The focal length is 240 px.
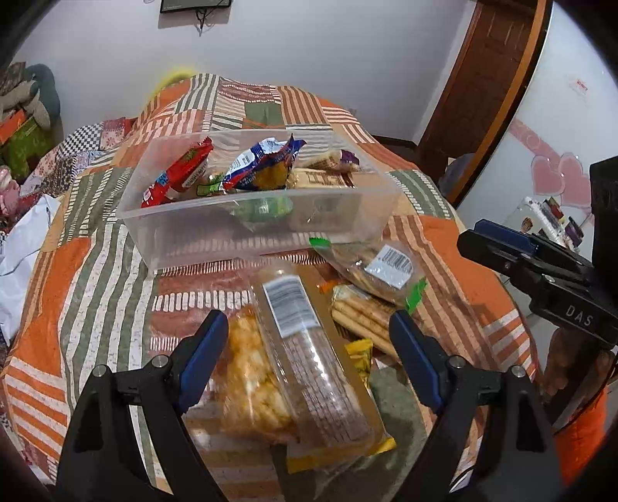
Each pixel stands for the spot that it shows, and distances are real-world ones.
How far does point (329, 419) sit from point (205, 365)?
58 millimetres

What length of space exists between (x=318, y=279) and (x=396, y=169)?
29.6 centimetres

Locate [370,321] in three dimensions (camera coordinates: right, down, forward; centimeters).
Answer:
(4.5, 5.3, 16.5)

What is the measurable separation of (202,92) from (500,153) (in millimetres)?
1358

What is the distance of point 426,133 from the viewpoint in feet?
6.28

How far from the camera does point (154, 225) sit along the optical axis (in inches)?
6.05

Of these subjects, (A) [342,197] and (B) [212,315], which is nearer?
(B) [212,315]

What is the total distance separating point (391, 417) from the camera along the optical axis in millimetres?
132

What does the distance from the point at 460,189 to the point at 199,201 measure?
142.0 centimetres

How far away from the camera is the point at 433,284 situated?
0.24 metres

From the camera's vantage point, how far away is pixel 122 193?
0.759ft

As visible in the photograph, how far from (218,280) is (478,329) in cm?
26.9

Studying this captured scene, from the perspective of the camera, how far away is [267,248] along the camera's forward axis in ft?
0.73

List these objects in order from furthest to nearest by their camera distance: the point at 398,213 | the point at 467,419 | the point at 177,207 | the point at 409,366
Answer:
1. the point at 398,213
2. the point at 177,207
3. the point at 409,366
4. the point at 467,419

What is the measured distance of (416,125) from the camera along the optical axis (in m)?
1.96

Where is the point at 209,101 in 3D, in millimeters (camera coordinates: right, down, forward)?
(-249, -365, 466)

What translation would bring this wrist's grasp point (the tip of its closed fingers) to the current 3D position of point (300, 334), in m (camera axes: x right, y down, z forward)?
(-0.004, 0.006, -0.023)

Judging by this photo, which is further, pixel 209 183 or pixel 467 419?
pixel 209 183

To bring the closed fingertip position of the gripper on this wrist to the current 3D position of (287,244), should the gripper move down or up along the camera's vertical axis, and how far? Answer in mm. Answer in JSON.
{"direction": "up", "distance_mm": 40}

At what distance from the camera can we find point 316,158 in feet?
0.82

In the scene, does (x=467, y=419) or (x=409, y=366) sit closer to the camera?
(x=467, y=419)

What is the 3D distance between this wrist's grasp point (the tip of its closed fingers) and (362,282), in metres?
0.07

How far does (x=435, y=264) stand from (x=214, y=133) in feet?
1.04

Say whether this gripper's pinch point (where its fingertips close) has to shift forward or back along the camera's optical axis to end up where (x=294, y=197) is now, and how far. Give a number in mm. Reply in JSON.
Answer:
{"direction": "forward", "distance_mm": 53}

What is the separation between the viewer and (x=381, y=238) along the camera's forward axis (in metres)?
0.27

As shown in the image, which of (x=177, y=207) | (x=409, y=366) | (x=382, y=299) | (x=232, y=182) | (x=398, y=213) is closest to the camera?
(x=409, y=366)

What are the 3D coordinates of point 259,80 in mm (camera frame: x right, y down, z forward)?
(-322, -1085, 1224)
